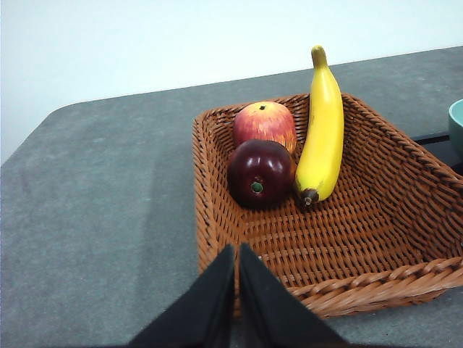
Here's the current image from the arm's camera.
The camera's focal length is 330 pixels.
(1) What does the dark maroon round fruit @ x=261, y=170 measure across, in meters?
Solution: 0.06 m
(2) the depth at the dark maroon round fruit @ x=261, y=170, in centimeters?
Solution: 29 cm
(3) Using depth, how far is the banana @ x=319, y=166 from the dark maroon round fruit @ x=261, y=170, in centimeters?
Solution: 5 cm
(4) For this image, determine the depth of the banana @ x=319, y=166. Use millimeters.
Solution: 298 mm
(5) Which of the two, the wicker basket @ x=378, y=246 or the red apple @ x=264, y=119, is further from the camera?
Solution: The red apple
